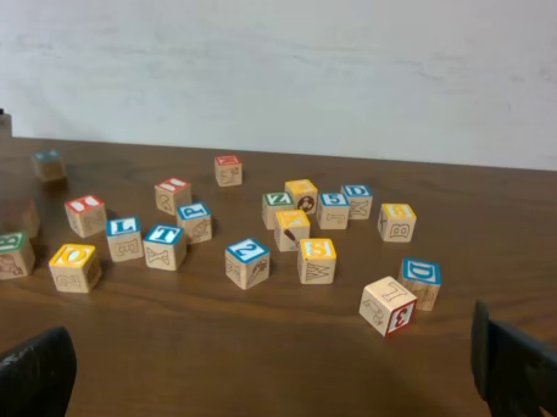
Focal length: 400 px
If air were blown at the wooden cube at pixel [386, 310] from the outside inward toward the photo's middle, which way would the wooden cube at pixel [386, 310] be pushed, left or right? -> left
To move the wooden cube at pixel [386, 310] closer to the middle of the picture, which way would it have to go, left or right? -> left
